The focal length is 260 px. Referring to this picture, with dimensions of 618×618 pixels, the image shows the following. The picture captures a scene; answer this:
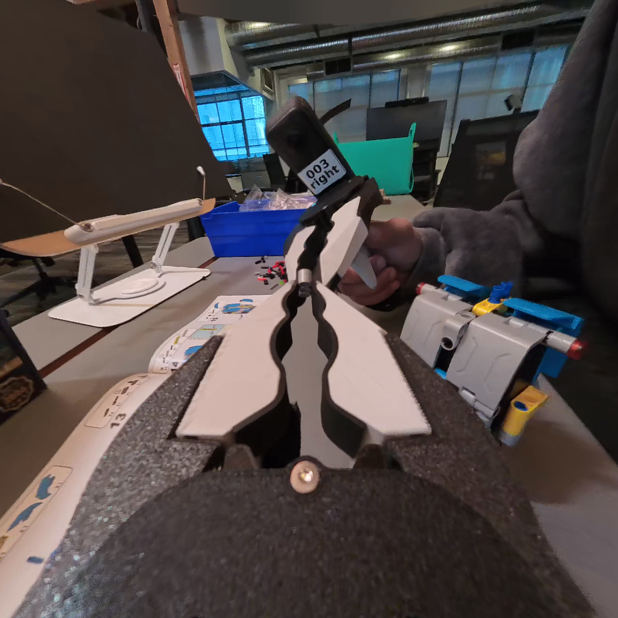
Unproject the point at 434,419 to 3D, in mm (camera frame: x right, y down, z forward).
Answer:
(32, 28, 67)

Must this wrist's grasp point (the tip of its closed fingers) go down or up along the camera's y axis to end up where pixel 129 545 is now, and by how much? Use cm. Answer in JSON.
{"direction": "down", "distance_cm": 5.3}

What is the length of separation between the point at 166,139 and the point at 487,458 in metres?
0.57

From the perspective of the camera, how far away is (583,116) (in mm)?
241

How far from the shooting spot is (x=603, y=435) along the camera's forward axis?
0.580ft

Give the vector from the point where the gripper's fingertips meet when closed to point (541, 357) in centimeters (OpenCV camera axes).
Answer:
(10.7, 3.7, -3.3)

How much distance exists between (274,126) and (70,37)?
0.38m

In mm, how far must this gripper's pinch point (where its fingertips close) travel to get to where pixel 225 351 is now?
77

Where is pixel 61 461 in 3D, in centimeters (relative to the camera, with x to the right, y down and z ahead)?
(-17.4, 10.8, 18.3)

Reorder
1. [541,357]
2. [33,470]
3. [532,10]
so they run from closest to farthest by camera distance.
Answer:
[541,357] → [33,470] → [532,10]

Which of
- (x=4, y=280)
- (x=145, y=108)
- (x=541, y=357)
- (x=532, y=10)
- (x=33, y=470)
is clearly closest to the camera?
(x=541, y=357)

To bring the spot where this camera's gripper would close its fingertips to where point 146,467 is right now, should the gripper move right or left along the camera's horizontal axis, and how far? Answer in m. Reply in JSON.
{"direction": "left", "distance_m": 0.035}

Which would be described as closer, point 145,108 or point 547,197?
point 547,197

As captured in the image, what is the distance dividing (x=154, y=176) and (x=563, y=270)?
0.59 metres

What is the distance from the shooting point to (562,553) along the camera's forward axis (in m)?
0.13

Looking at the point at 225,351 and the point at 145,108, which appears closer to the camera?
the point at 225,351

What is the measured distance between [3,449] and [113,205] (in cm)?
28.2

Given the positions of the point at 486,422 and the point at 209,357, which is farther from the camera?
the point at 486,422

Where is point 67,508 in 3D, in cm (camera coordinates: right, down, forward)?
(-14.9, 12.3, 16.0)

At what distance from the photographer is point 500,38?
4434 mm

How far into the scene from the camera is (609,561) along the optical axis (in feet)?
0.42

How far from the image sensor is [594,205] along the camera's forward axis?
247mm

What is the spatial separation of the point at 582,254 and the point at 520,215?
0.262 ft

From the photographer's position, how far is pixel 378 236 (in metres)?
0.24

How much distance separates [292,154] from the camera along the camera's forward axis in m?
0.24

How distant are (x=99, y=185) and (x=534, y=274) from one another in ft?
1.90

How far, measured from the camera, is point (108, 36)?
0.39m
